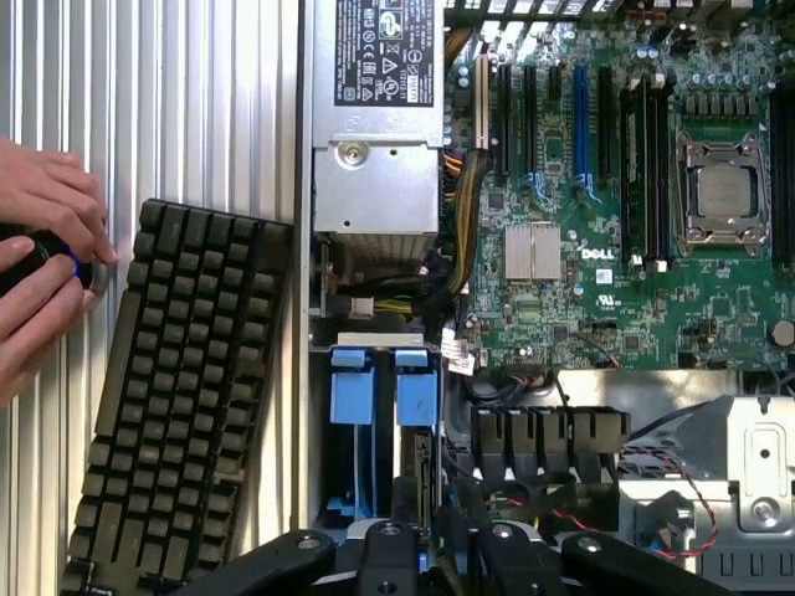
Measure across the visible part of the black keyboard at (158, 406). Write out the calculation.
Real span ≈ 12.2 cm
Edge pixels: (102, 394), (255, 427)
Span in the image = √((255 − 102)² + (427 − 394)²) = 157 px
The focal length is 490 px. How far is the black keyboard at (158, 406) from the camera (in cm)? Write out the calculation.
Depth = focal length × real span ÷ span in the image = 490 × 12.2 ÷ 157 = 38.1 cm
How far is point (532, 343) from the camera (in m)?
0.397
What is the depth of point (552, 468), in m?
0.316
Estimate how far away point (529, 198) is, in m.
0.400
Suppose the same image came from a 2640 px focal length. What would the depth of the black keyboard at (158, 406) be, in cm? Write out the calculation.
Depth = focal length × real span ÷ span in the image = 2640 × 12.2 ÷ 157 = 205.1 cm
